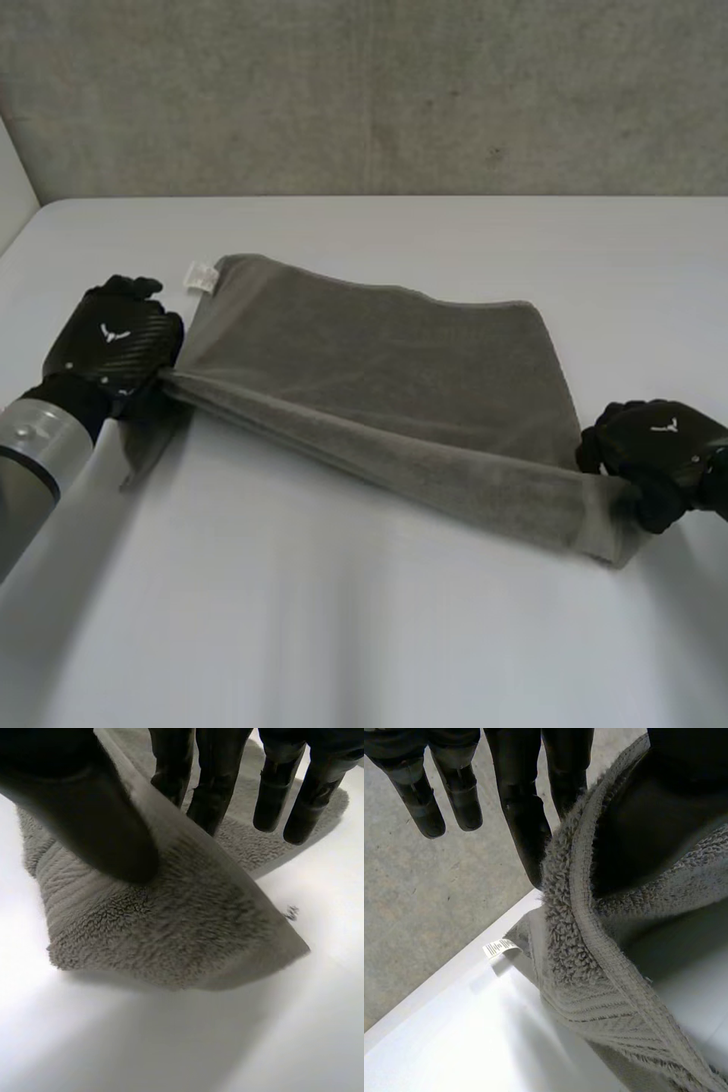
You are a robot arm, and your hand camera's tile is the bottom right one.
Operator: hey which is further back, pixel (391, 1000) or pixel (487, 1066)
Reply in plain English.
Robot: Of pixel (391, 1000) and pixel (487, 1066), the camera is farther from pixel (391, 1000).
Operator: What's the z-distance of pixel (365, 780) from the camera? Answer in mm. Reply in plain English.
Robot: Pixel (365, 780) has a depth from the camera of 546 mm.
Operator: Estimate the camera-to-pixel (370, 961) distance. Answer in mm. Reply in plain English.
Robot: The distance from the camera to pixel (370, 961) is 573 mm.
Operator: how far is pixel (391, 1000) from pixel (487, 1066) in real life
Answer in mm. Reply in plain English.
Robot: Measured point to point, pixel (487, 1066) and pixel (391, 1000) are 418 mm apart.
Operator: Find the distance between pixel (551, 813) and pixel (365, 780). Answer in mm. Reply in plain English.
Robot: Straight-line distance, pixel (551, 813) to pixel (365, 780): 367 mm.
